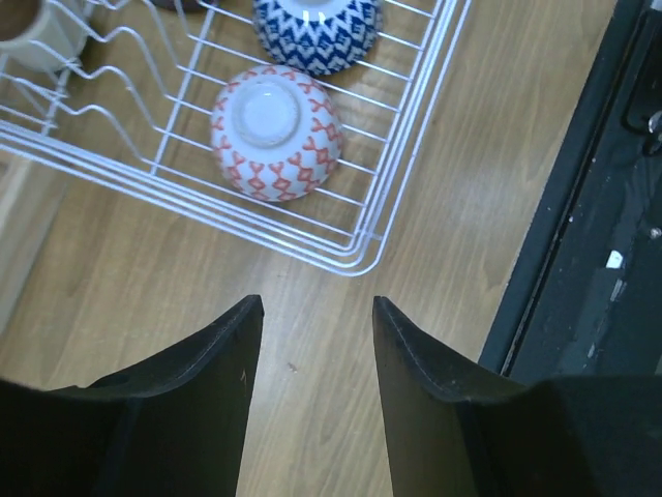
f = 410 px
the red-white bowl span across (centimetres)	10.2
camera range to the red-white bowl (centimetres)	30.2
